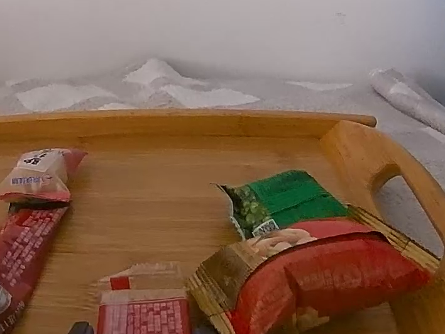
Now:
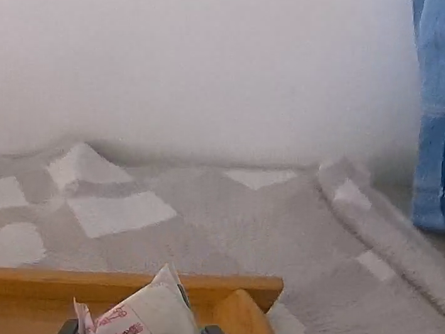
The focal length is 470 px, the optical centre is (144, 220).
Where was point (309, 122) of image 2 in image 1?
[358, 42]
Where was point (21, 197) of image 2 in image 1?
[108, 93]
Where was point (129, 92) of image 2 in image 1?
[200, 11]
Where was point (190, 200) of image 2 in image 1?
[266, 94]
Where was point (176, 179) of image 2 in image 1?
[248, 83]
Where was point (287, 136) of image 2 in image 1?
[339, 53]
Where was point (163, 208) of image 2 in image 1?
[245, 96]
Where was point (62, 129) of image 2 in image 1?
[135, 47]
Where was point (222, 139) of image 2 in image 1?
[282, 56]
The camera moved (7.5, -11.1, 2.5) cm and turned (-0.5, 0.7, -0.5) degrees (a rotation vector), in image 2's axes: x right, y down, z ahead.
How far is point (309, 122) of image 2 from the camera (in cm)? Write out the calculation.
In image 1: (358, 42)
Lens distortion: too large to triangulate
Depth: about 45.9 cm
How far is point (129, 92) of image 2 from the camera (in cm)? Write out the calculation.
In image 1: (200, 11)
Lens distortion: too large to triangulate
Depth: about 47.3 cm
